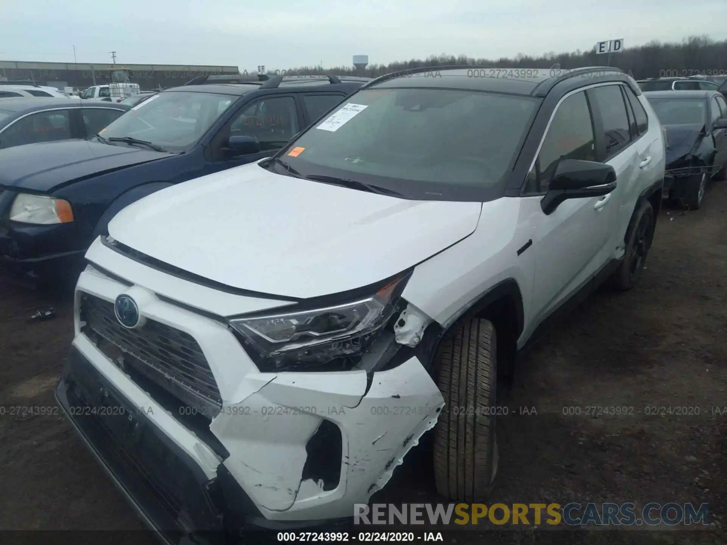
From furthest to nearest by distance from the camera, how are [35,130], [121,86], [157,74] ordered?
[157,74] > [121,86] > [35,130]

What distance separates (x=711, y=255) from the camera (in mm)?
5773

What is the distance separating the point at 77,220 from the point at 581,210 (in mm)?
3351

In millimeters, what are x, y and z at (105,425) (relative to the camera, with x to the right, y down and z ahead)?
(-996, 591, 2170)

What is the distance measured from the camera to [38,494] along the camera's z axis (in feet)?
8.20

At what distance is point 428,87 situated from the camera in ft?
11.0

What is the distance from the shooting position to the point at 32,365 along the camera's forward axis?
11.7ft

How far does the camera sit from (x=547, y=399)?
3.28m

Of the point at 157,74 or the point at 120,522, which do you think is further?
the point at 157,74

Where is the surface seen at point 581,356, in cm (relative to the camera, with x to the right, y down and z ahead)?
(147, 57, 379)

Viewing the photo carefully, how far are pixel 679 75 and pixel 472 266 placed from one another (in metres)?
25.5

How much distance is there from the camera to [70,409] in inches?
93.4

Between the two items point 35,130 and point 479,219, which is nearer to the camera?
point 479,219

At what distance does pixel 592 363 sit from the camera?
12.2ft

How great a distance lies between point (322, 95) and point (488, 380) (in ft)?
13.4

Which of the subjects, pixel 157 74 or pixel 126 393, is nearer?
pixel 126 393

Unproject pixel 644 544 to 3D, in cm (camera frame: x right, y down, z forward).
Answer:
(114, 111, 229)

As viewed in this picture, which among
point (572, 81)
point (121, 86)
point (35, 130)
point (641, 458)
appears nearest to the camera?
point (641, 458)

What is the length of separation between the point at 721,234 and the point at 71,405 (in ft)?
22.4

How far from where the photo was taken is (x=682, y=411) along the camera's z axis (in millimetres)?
3164

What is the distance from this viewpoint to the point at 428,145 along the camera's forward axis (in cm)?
296

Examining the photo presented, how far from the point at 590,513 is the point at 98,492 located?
2174 millimetres

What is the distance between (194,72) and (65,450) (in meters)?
38.8
